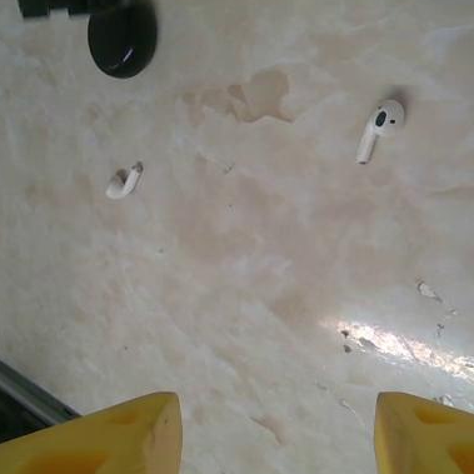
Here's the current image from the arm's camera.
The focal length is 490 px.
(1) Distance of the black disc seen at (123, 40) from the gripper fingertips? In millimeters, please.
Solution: 258 millimeters from the fingertips.
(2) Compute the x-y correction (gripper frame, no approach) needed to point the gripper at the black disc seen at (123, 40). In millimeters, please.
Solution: The gripper should go 88 millimeters to the left and 48 millimeters up.
